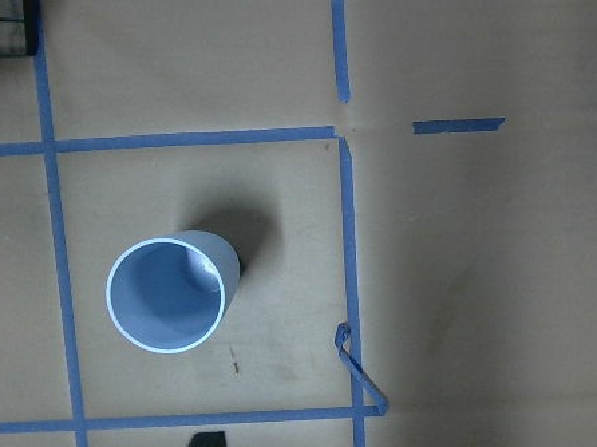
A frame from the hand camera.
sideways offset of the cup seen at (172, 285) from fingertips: left 173 millimetres
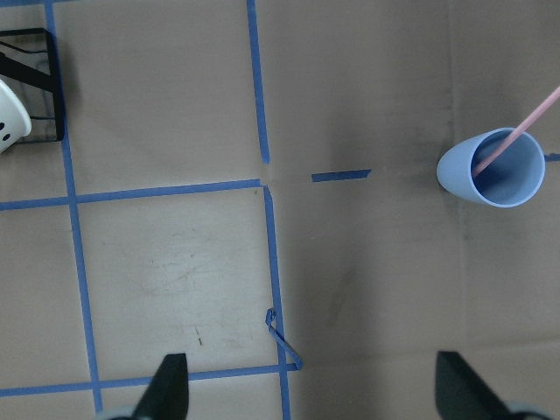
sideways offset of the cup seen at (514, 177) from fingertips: right 238 millimetres
